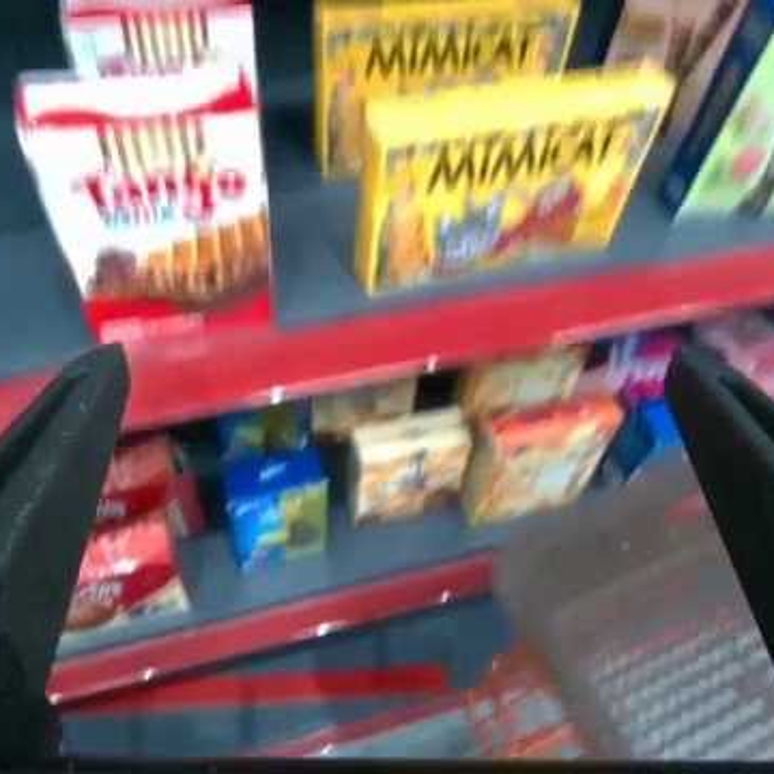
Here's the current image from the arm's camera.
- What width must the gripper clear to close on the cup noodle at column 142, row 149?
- around 10.0 cm
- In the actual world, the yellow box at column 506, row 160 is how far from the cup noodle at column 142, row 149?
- around 19.4 cm
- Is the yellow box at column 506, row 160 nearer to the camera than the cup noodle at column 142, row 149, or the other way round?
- the cup noodle
